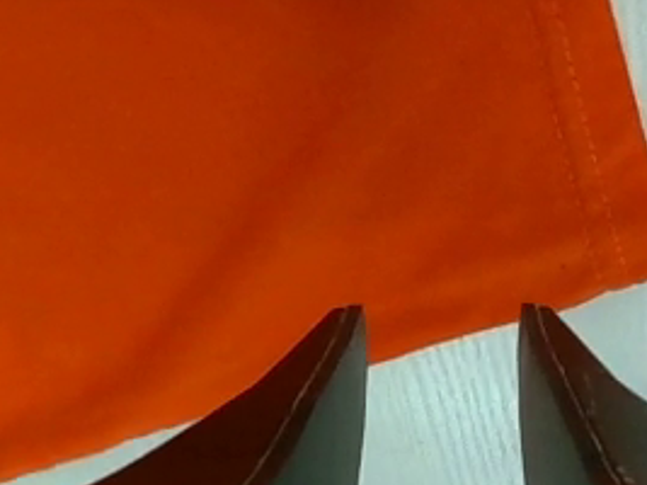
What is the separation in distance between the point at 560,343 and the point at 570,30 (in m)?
0.092

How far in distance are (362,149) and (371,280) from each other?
3.5cm

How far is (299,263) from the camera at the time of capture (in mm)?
227

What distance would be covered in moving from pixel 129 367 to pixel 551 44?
13.7 centimetres

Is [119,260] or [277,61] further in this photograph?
[119,260]

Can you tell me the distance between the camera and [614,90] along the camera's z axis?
19.6 cm

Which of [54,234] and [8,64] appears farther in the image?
[54,234]

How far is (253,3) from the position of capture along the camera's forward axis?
0.193 meters

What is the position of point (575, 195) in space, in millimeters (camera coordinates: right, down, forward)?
(59, -11, 210)

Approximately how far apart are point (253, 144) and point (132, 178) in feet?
0.099

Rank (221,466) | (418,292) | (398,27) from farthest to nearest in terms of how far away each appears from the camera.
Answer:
(418,292) → (398,27) → (221,466)

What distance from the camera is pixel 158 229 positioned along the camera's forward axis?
0.227 metres

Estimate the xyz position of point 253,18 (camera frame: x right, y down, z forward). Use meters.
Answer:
(-0.014, -0.047, 0.195)

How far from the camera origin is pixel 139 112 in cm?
21.0

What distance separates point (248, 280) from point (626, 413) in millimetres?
145

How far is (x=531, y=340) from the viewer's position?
0.420ft

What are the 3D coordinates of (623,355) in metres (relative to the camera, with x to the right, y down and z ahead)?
(0.079, 0.030, 0.236)

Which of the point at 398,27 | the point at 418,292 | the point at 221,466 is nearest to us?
the point at 221,466

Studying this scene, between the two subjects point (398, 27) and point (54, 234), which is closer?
point (398, 27)

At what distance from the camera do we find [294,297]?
0.762 ft

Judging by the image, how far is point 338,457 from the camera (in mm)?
100

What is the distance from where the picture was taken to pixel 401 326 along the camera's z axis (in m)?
0.235

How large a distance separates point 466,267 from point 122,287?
85mm
